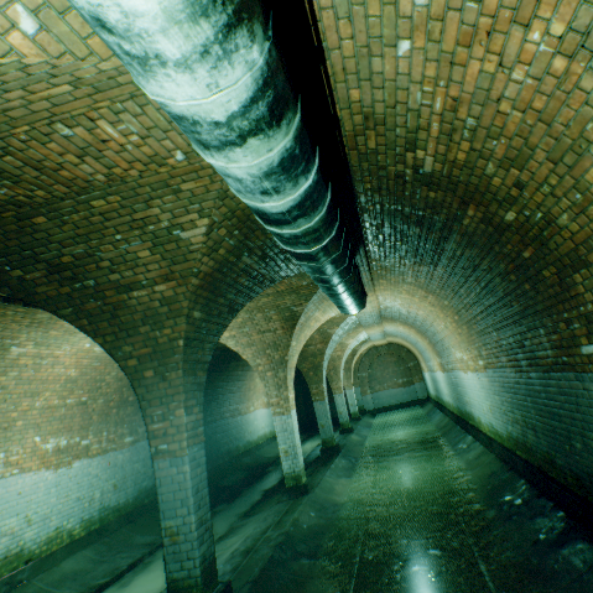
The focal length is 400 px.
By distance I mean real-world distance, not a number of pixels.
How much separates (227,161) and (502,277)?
425 cm

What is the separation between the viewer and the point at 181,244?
4427 mm

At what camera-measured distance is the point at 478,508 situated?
6.81 metres

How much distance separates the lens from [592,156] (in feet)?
7.76

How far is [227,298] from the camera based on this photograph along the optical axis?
5.70 meters

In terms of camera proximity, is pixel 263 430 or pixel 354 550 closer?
pixel 354 550

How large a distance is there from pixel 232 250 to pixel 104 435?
8.32 meters

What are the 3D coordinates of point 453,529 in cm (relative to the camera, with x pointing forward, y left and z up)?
(661, -267, -391)

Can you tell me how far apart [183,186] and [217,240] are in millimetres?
870

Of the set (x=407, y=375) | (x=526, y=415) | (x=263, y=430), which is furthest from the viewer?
(x=407, y=375)

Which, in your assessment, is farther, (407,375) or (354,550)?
(407,375)

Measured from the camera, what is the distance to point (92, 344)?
929 centimetres

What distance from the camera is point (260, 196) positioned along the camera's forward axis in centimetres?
243

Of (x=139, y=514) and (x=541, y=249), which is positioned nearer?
(x=541, y=249)

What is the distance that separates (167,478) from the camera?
5.02m

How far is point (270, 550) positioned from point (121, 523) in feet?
20.0

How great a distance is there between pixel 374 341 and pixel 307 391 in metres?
8.74

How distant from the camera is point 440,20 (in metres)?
2.19

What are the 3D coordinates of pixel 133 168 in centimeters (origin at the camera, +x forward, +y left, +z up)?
(356, 141, 112)

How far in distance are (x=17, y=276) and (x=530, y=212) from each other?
17.6 feet

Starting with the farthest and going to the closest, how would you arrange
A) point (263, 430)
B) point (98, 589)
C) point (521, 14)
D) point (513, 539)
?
point (263, 430)
point (98, 589)
point (513, 539)
point (521, 14)

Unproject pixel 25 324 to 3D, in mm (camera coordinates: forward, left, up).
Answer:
(7066, 4455, -452)

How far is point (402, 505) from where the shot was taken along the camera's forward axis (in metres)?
8.40
